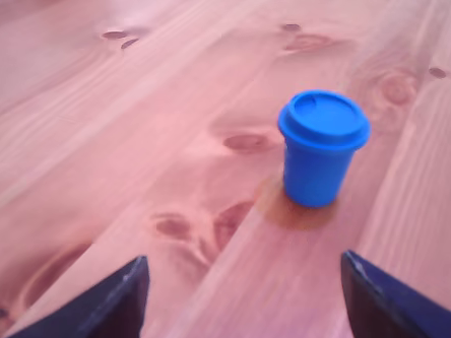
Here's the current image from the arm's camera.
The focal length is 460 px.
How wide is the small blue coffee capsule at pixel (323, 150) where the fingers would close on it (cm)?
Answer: 3.2 cm
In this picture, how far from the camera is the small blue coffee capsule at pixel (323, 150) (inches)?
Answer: 6.8 in
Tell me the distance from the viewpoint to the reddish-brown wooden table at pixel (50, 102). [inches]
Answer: 10.1 in
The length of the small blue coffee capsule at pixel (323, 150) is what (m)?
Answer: 0.048 m
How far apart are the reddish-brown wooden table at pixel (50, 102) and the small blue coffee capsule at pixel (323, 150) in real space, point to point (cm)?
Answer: 16.2 cm
